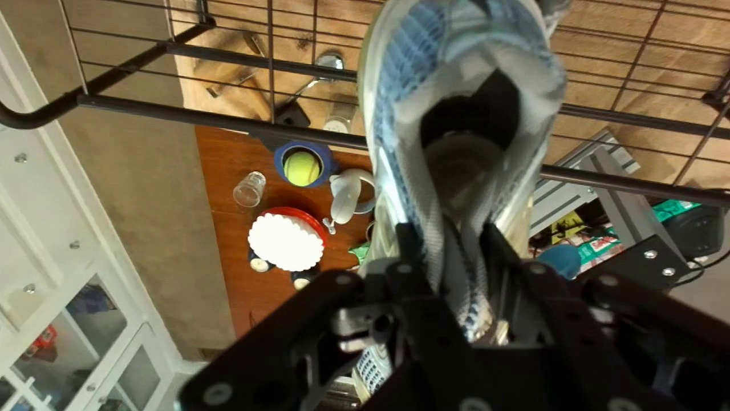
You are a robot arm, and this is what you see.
> I'd like the distance from the camera to pixel <28, 318>.
166.9 cm
> Between pixel <278, 35> and the shoe, which is further from where the shot was taken?
pixel <278, 35>
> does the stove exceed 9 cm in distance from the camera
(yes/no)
I can't find the stove in this picture.
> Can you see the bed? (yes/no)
no
> What's the camera's distance to pixel <231, 304>?
108.9 cm
